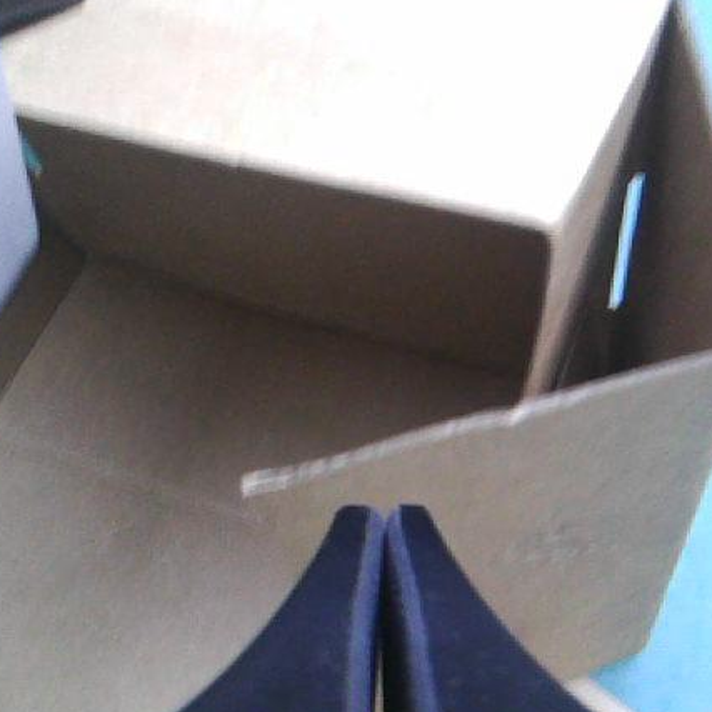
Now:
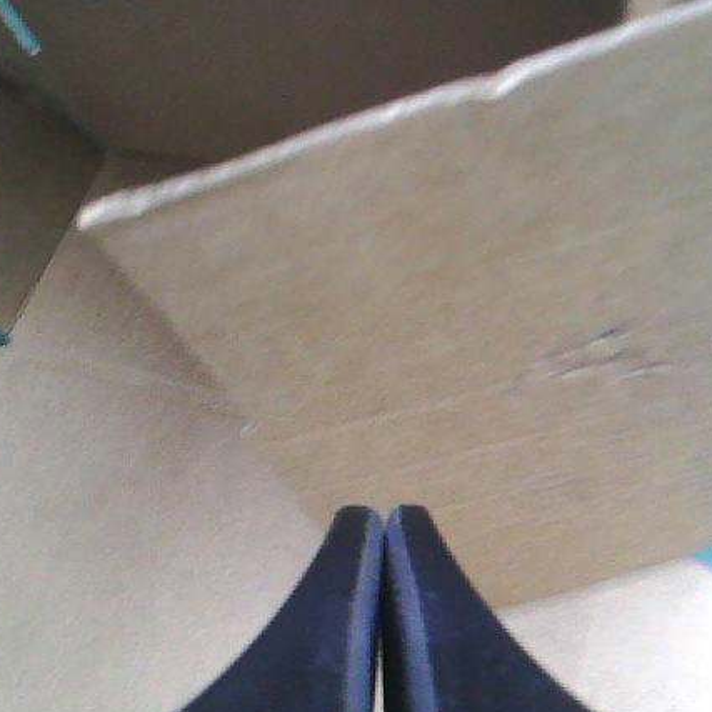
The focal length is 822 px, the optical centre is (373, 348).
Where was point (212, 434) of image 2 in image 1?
[177, 530]
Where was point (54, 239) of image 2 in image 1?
[33, 335]
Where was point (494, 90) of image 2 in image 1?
moved
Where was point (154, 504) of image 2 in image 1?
[120, 590]
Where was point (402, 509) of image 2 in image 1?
on the gripper
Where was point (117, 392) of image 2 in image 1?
[90, 484]
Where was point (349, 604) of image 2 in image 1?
on the gripper
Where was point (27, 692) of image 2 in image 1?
out of view
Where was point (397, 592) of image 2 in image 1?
on the gripper
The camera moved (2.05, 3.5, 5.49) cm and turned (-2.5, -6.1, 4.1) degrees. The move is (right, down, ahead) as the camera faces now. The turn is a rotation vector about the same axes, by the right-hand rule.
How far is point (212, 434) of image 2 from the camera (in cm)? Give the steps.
In image 1: (177, 530)
Lens distortion: small
Corrected for the turn = (177, 530) rotated by (2.5, 6.1, -4.1) degrees = (281, 500)
Parallax in x = 281 - 212 = 69 px
Pixels from centre = 281 - 373 = -92 px
Depth = (focal length * move right - pixels from centre * move ahead) / parallax = (822 * 2.05 - (-92) * 5.49) / 69 = (1685.1 - (-505.08)) / 69 = 2190.18 / 69 = 31.7 cm
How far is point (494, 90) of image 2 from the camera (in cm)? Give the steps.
In image 1: it moved, so can't triangulate
Estimated depth ≈ 9.4 cm
